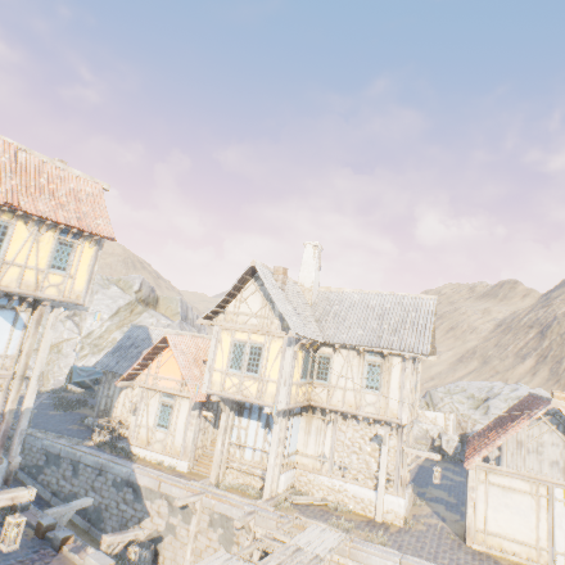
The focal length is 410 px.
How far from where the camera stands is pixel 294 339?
18304 millimetres

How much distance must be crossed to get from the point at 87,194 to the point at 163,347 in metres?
8.77

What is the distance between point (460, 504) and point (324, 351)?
35.8 feet

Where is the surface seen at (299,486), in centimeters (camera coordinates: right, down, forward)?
(87, 940, 2031)

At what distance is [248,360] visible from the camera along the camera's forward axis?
740 inches

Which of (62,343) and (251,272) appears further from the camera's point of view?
(62,343)

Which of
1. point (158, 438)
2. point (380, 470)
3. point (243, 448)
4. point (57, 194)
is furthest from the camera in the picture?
point (158, 438)

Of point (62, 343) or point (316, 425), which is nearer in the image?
point (316, 425)

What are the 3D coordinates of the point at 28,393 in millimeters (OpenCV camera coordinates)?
(-9868, 4242, 16944)

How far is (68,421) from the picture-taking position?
2730 cm

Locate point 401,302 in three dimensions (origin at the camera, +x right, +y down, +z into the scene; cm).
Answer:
(614, 95, 2114)

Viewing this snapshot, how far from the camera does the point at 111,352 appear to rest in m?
28.3

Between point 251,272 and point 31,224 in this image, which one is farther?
point 251,272

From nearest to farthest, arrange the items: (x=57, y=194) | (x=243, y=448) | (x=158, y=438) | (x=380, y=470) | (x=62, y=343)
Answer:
1. (x=57, y=194)
2. (x=380, y=470)
3. (x=243, y=448)
4. (x=158, y=438)
5. (x=62, y=343)

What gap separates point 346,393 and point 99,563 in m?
11.4

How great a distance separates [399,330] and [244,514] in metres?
10.1

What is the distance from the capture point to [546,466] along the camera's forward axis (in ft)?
54.0

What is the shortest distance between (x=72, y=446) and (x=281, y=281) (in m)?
13.6

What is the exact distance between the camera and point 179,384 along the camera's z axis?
22094 millimetres

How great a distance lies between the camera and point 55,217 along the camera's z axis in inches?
645

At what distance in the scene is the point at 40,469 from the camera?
73.6ft

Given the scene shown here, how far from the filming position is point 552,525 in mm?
16169

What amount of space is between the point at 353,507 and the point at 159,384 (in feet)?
36.7
